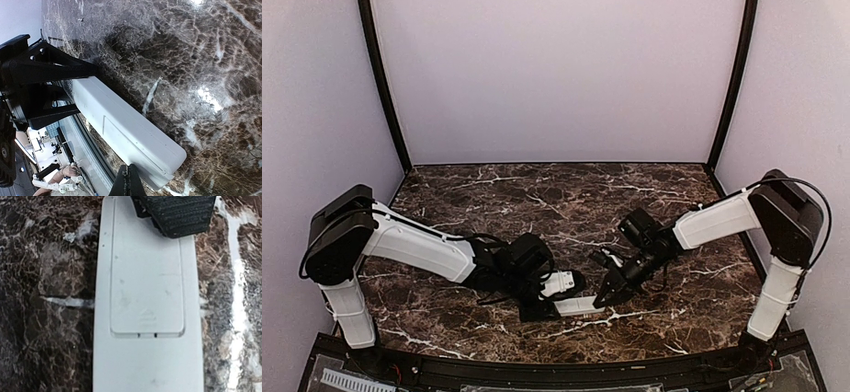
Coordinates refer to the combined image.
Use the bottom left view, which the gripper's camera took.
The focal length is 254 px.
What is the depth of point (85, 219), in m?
0.111
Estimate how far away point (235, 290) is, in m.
0.107
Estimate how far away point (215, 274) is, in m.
0.107
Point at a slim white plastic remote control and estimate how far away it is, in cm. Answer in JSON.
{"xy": [147, 390], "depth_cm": 7.6}
